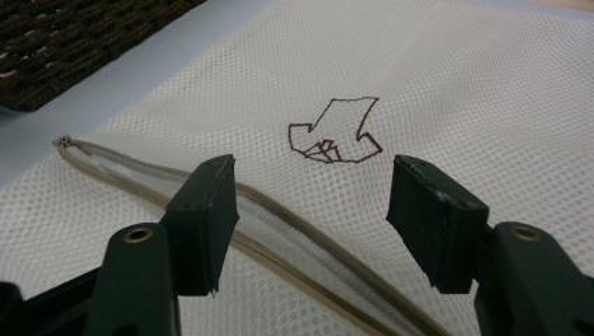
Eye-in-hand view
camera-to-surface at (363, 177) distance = 16.5cm
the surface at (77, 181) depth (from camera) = 17.0cm
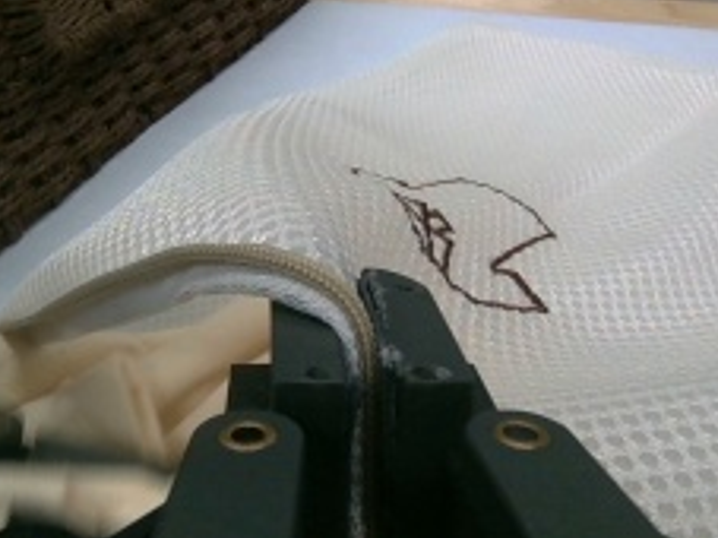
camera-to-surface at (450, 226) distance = 24.6cm
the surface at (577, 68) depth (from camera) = 32.6cm
